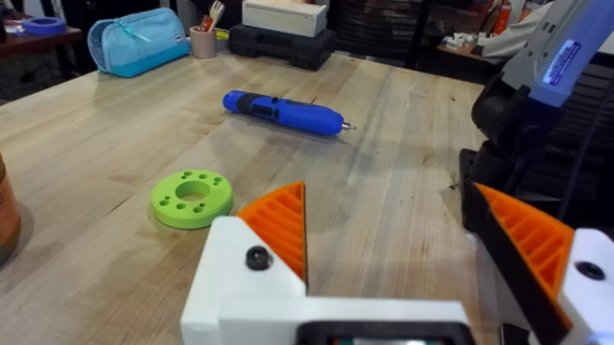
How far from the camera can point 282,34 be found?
845 mm

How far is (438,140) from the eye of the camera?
0.62 m

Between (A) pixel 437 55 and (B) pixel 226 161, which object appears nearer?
(B) pixel 226 161

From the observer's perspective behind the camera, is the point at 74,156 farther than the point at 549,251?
Yes

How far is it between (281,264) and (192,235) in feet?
0.95

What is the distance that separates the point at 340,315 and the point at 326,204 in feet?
1.17

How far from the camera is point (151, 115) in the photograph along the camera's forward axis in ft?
1.89

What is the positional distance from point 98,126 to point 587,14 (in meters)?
0.62

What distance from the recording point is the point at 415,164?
54.4 centimetres

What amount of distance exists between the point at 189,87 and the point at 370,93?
14.85 inches

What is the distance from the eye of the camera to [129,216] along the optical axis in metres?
0.39

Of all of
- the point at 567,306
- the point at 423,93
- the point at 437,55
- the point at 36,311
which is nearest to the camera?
the point at 567,306

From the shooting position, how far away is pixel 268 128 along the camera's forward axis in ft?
1.91

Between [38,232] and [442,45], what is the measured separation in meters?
1.87

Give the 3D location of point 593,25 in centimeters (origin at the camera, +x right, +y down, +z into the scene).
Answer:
(28.4, -14.8, 34.3)

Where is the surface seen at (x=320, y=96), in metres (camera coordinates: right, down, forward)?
(0.035, -0.165, 0.720)

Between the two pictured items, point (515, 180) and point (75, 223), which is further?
point (515, 180)

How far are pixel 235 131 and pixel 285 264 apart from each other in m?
0.48

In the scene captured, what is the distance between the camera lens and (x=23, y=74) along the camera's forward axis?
7.827 ft

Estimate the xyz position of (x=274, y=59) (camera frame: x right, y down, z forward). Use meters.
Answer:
(-0.073, -0.290, 0.871)

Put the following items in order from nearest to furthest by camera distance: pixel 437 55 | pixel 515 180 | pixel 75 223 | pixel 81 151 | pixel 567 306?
pixel 567 306, pixel 75 223, pixel 515 180, pixel 81 151, pixel 437 55

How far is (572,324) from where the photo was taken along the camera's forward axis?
3.85 inches

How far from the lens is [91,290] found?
0.31 meters
